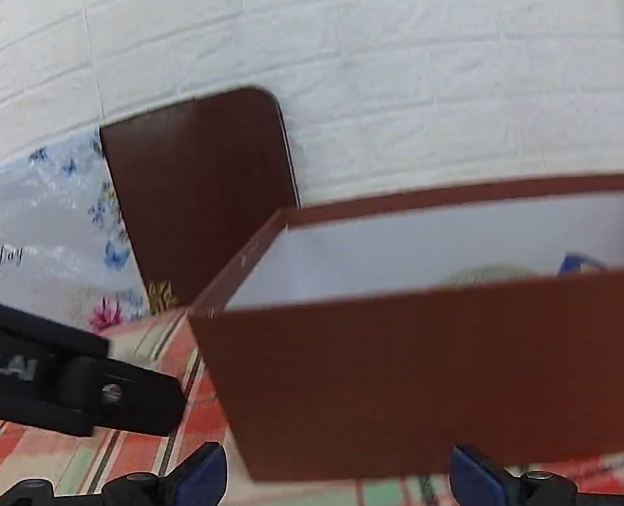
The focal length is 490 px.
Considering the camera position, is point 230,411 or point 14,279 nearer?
point 230,411

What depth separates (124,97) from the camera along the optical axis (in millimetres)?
553

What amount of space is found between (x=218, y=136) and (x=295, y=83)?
0.353 feet

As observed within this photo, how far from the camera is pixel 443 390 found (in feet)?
0.658

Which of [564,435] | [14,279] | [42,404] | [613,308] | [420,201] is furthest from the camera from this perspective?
[14,279]

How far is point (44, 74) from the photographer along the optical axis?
0.542m

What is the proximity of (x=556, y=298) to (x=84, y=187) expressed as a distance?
1.774 feet

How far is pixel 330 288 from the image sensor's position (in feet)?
1.275

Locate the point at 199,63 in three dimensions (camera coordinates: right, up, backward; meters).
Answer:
(-0.133, 0.229, -0.546)

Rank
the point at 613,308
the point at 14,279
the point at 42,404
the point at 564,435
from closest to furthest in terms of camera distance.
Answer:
the point at 42,404 < the point at 613,308 < the point at 564,435 < the point at 14,279

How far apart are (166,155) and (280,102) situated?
14.4cm

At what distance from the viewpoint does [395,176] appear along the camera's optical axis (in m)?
0.577

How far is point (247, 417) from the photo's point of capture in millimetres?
228

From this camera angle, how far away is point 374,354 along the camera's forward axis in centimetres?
20.0

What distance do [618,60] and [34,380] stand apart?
2.312ft

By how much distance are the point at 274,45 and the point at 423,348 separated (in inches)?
18.00

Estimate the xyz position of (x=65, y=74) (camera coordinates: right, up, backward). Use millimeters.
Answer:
(-312, 239, -544)

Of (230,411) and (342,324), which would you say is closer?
(342,324)

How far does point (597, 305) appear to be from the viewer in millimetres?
173

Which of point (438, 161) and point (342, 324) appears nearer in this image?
point (342, 324)

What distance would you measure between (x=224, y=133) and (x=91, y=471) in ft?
1.258

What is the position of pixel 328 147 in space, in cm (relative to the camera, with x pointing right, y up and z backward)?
(1.8, 12.5, -56.9)

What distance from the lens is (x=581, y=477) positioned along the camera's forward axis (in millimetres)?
188
